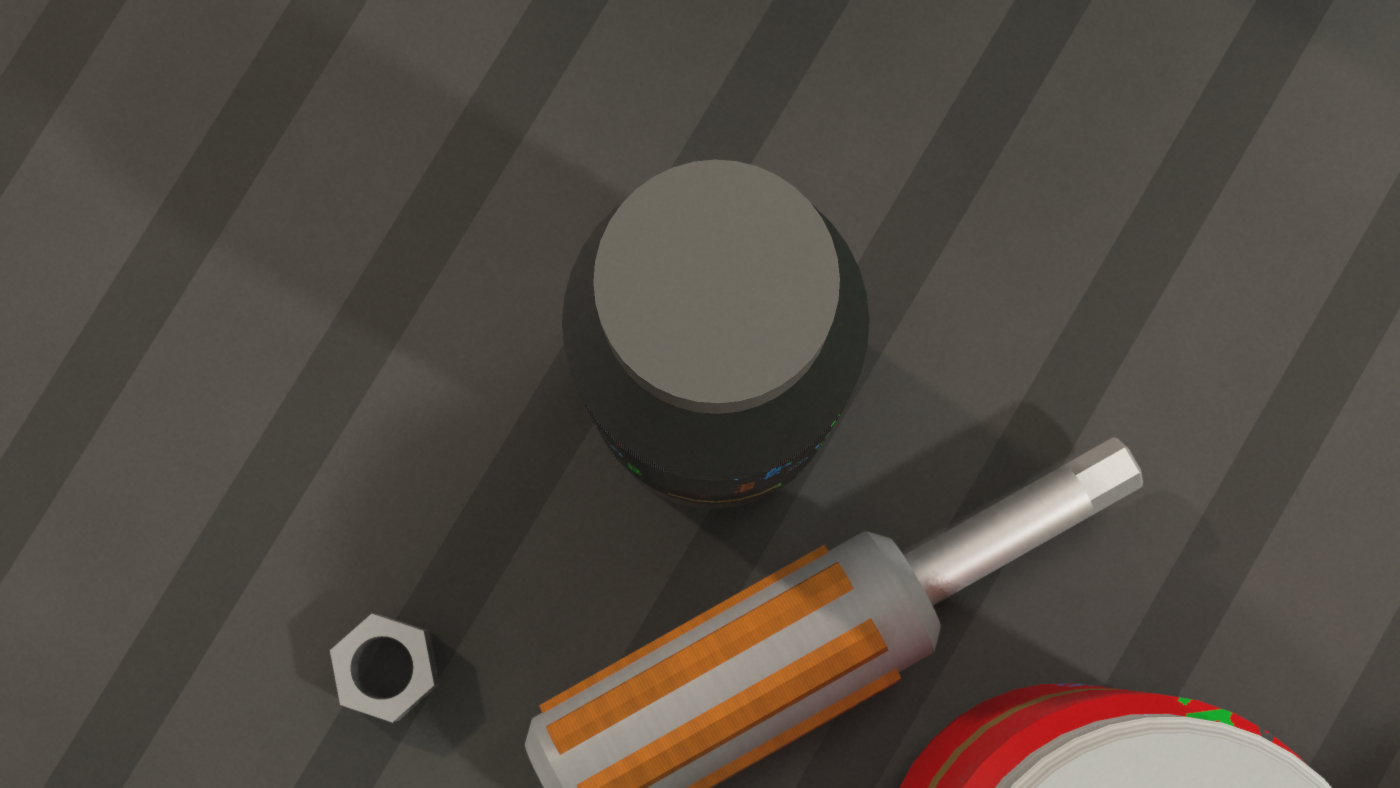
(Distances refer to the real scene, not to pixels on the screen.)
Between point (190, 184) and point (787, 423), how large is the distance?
0.478 ft

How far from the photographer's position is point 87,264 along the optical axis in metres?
0.393

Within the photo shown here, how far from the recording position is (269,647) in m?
0.385

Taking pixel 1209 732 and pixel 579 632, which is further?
pixel 579 632

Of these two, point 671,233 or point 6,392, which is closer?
point 671,233

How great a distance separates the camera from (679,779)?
1.191ft

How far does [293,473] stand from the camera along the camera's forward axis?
389 millimetres

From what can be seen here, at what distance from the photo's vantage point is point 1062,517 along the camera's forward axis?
37.1 cm

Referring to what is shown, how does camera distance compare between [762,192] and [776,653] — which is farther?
[776,653]

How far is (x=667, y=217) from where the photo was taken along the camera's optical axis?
27.4 centimetres

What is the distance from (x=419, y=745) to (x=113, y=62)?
0.132m

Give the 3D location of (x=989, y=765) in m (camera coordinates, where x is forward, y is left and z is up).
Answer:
(0.307, -0.040, -0.051)

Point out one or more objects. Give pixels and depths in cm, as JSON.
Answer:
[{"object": "screwdriver", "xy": [797, 645], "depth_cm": 36.1}, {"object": "nut", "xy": [353, 683], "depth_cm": 37.6}]

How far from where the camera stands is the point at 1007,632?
38.5cm

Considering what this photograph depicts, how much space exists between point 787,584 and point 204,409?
10.7 cm

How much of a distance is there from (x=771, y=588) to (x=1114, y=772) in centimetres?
9.3

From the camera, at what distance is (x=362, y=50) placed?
0.397 meters

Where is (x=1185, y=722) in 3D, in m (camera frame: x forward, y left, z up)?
(0.290, -0.063, -0.042)
